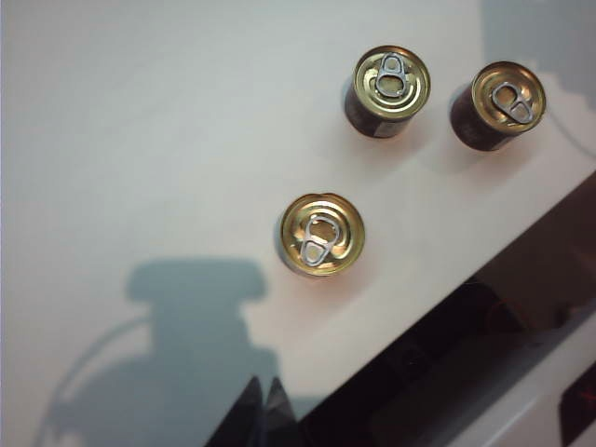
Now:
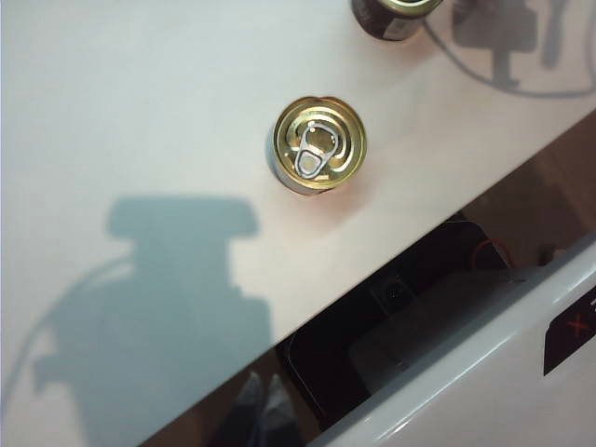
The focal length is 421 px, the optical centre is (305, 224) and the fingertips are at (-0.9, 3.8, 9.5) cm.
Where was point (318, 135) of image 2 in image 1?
[321, 227]
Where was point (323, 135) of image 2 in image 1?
[325, 226]
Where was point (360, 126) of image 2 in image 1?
[359, 218]
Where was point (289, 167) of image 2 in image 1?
[295, 257]
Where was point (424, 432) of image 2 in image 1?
out of view
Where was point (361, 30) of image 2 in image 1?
[354, 129]
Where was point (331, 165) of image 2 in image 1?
[333, 253]
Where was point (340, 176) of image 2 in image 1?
[342, 263]
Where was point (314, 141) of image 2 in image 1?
[317, 232]
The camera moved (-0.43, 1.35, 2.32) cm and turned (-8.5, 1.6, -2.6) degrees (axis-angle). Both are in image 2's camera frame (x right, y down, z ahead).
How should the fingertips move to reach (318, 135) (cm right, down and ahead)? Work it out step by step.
In image 1: (321, 227)
Lens distortion: small
With the camera's turn undone = (321, 227) rotated by (8.5, -1.6, 2.6) degrees = (311, 165)
Parallax in y = 165 - 135 = 30 px
Pixels from centre = 165 - 224 = -59 px
Depth = (focal length * move down - pixels from centre * move ahead) / parallax = (421 * 1.35 - (-59) * 2.32) / 30 = (568.35 - (-136.88)) / 30 = 705.23 / 30 = 23.5 cm
Right of the camera = (x - centre x) * depth / focal length = (318 - 305) * 23.5 / 421 = 0.7 cm
Down from the camera = (y - centre y) * depth / focal length = (135 - 224) * 23.5 / 421 = -5.0 cm
From the fingertips = (right, down, depth) - fingertips = (0.7, -5.0, 23.5) - (-0.9, 3.8, 9.5) = (1.6, -8.8, 14.0) cm
Is that point where the fingertips would close? no
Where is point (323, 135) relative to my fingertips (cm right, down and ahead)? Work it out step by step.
In image 1: (325, 226)
Lens distortion: small
With the camera's turn undone = (325, 226) rotated by (8.5, -1.6, 2.6) degrees = (315, 164)
Parallax in y = 164 - 135 = 29 px
Pixels from centre = 164 - 224 = -60 px
Depth = (focal length * move down - pixels from centre * move ahead) / parallax = (421 * 1.35 - (-60) * 2.32) / 29 = (568.35 - (-139.2)) / 29 = 707.55 / 29 = 24.4 cm
Right of the camera = (x - centre x) * depth / focal length = (323 - 305) * 24.4 / 421 = 1.0 cm
Down from the camera = (y - centre y) * depth / focal length = (135 - 224) * 24.4 / 421 = -5.2 cm
From the fingertips = (right, down, depth) - fingertips = (1.0, -5.2, 24.4) - (-0.9, 3.8, 9.5) = (1.9, -9.0, 14.9) cm
Is that point where the fingertips would close? no
